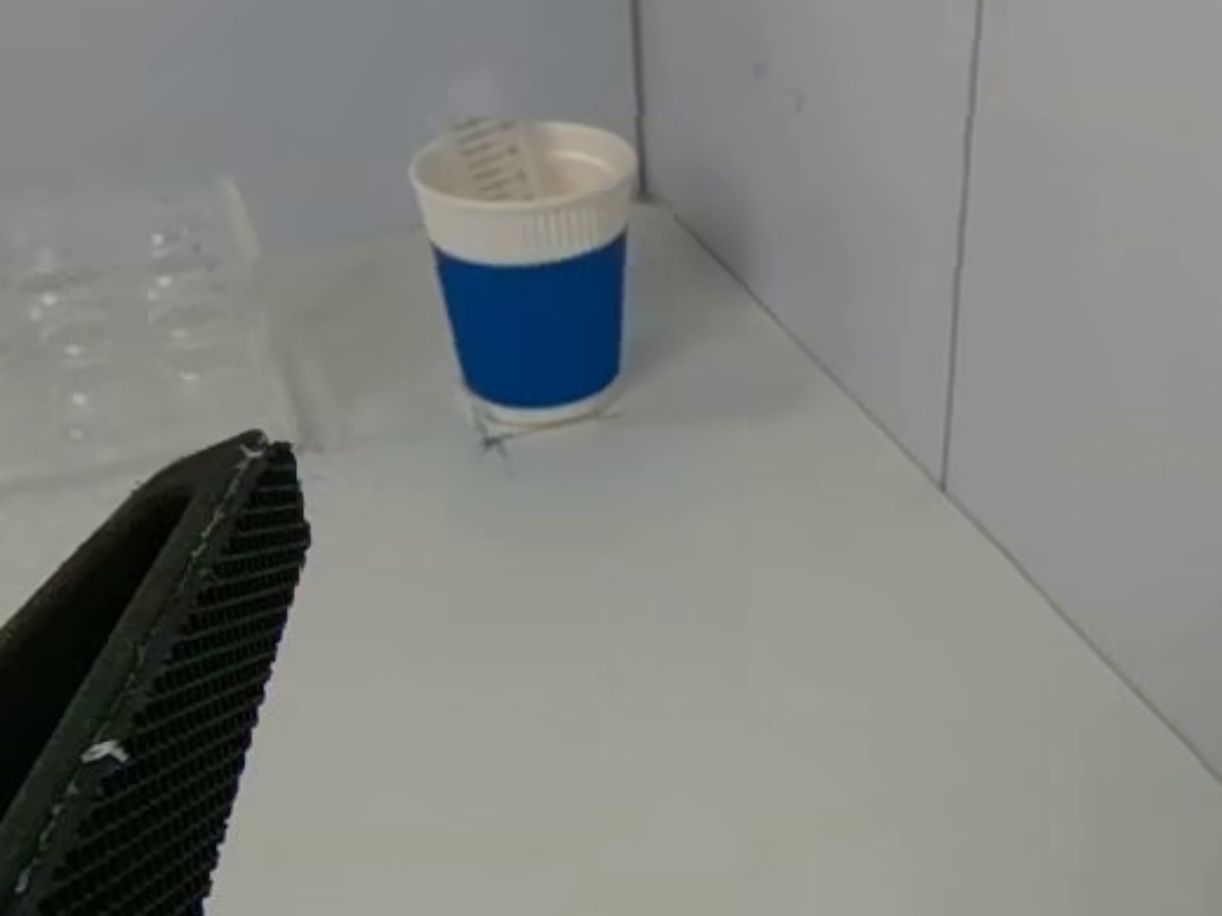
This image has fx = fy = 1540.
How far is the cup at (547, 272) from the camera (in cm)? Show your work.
True span ≈ 6.4 cm
Opposite edges: (440, 287), (622, 263)
Span in pixels = √((622 − 440)² + (287 − 263)²) = 184 px
Depth = focal length × true span / span in pixels = 1540 × 6.4 / 184 = 53.6 cm
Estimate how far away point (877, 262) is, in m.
0.525
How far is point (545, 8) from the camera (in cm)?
67.9
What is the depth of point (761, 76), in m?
0.578
